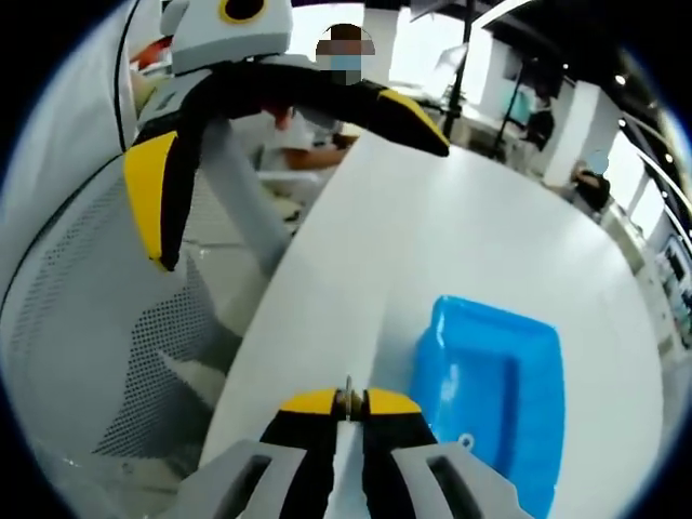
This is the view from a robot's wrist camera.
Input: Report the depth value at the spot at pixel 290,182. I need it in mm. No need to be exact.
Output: About 678 mm.
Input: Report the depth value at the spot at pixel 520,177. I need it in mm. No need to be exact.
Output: About 493 mm.
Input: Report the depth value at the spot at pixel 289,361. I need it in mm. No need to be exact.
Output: About 159 mm.
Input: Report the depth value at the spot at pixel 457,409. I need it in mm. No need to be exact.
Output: About 139 mm.
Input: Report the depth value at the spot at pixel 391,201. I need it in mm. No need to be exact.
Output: About 297 mm.
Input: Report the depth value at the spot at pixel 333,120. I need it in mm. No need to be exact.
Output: About 115 mm.
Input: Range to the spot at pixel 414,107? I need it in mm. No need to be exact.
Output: About 90 mm.
